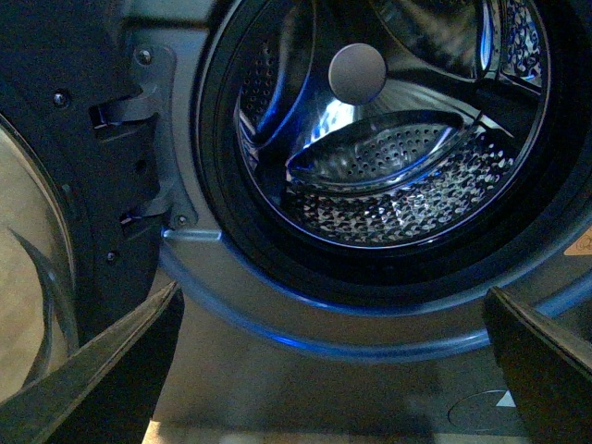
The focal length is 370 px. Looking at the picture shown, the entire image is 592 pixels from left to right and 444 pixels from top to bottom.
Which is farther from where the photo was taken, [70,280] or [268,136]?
[268,136]

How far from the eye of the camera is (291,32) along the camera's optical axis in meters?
0.644

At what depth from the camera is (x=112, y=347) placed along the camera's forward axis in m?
0.071

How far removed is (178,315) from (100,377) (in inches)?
1.14

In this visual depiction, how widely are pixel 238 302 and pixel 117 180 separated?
0.196 metres

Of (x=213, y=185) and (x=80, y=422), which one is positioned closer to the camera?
(x=80, y=422)

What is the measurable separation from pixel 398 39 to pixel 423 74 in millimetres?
87

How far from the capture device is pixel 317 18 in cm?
63.2

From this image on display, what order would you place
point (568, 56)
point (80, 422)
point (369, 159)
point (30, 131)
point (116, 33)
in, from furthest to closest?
point (369, 159), point (568, 56), point (116, 33), point (30, 131), point (80, 422)

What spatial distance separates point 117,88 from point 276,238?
0.699 feet

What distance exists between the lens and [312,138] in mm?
763

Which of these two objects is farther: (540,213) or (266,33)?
(540,213)

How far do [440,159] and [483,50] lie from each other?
0.193 m

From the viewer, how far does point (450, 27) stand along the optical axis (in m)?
0.653

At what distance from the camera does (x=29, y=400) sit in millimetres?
60

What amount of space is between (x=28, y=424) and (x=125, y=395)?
18 mm

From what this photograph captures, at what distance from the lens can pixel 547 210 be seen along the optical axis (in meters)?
0.364

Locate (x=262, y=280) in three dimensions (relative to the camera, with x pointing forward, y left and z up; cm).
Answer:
(39.7, 3.6, -5.7)

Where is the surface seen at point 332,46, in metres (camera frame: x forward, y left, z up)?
(0.661, -0.066, 0.325)

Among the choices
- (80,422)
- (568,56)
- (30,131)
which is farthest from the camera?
(568,56)

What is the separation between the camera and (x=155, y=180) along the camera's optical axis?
1.016 ft

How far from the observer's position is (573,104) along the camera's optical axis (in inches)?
13.23

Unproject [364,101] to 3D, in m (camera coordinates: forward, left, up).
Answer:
(0.728, -0.137, 0.249)
